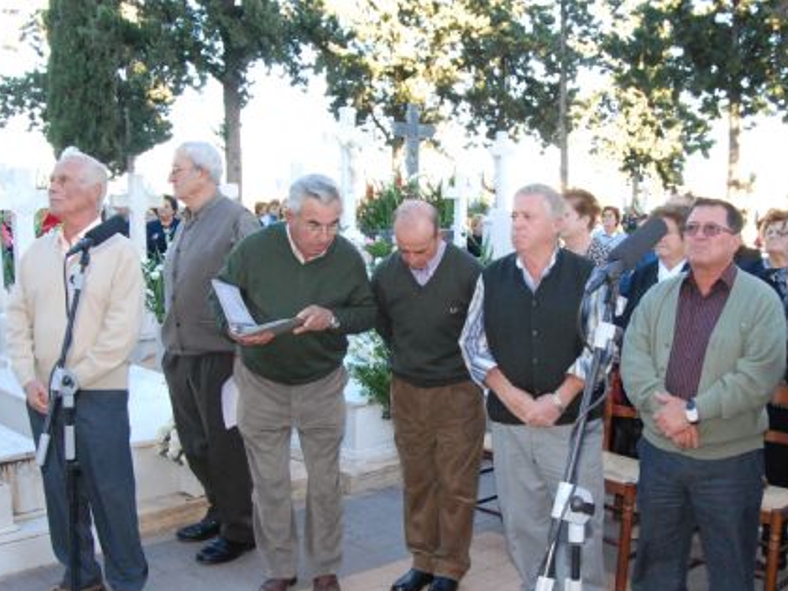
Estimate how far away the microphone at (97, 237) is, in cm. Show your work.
Edge pixels: (66, 253), (129, 224)
Actual span across the line of sight ≈ 27.9 cm
Span in the image = √((129 − 66)² + (253 − 224)²) = 69 px
Focal length ≈ 950 px
Depth = focal length × actual span ÷ span in the image = 950 × 27.9 ÷ 69 = 384.1 cm
